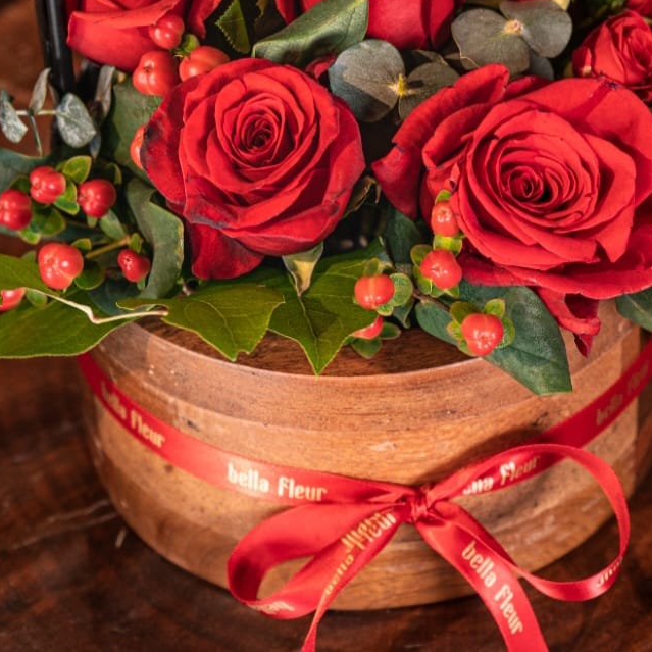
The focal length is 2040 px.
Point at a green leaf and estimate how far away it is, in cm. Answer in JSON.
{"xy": [223, 313], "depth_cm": 67.7}
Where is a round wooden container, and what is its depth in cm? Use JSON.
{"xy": [357, 440], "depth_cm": 71.1}
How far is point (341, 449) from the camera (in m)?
0.713
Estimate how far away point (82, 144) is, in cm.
72.5
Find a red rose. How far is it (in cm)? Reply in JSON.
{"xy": [540, 186], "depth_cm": 65.3}
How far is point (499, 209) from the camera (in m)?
0.646
